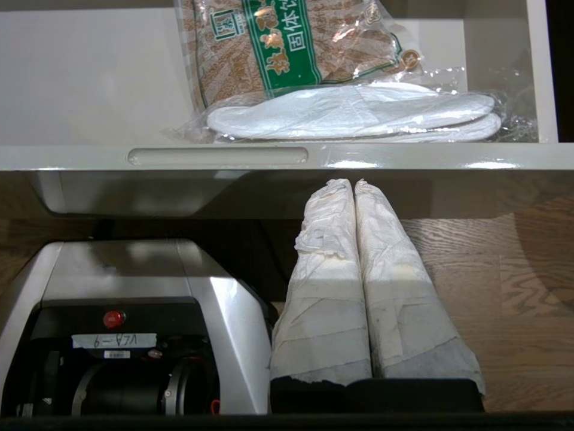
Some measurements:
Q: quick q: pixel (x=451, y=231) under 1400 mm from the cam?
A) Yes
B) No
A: A)
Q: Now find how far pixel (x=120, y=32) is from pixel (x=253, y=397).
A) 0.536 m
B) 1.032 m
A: A)
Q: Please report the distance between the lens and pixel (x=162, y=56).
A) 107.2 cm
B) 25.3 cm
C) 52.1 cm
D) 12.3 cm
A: C)
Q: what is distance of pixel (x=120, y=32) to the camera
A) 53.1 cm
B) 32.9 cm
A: A)
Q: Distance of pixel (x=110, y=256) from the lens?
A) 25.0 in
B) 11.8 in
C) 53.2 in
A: A)
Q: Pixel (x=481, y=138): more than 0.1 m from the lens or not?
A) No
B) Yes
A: B)
